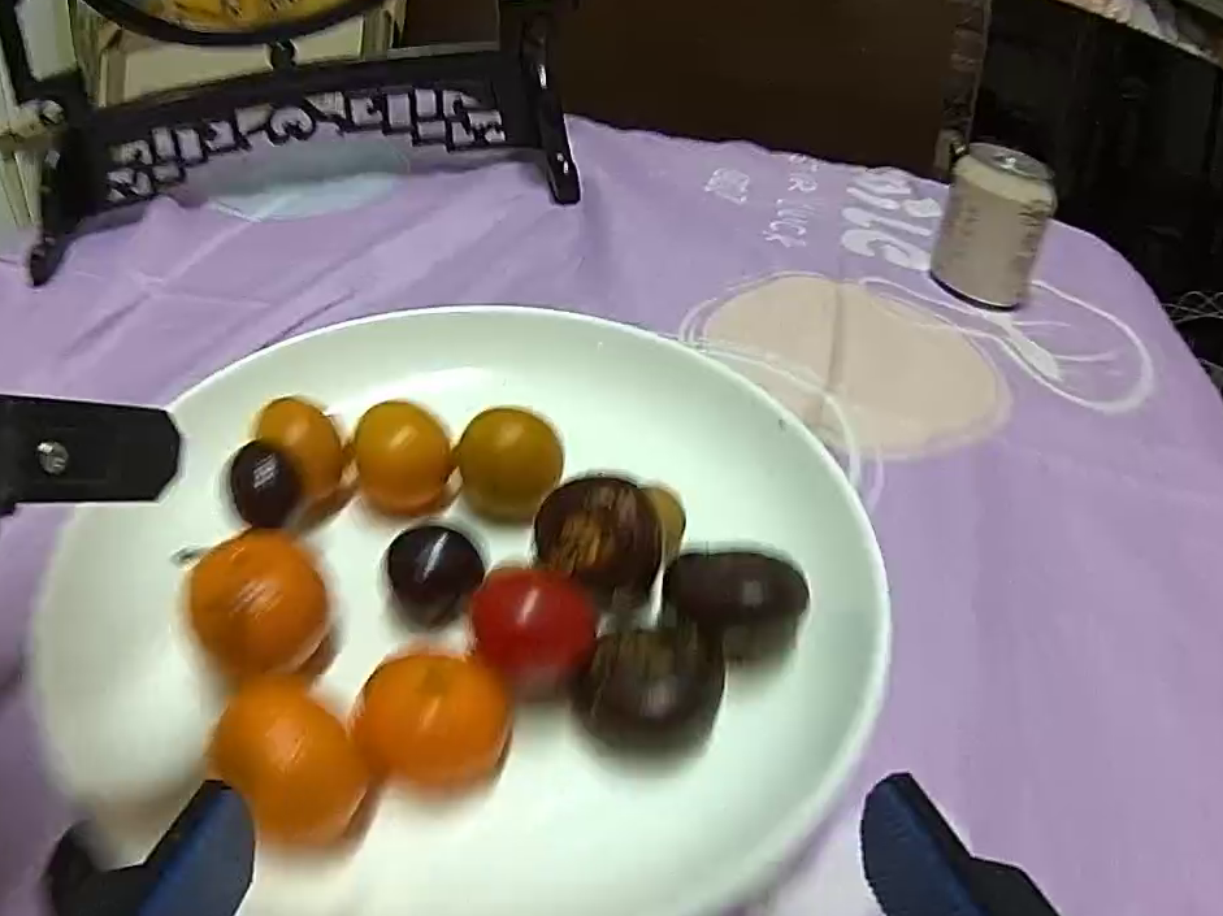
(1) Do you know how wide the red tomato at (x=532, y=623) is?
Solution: 3.2 cm
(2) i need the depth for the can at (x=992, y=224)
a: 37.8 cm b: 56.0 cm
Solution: a
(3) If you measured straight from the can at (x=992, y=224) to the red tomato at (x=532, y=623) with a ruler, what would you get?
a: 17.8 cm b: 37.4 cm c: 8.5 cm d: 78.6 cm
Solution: b
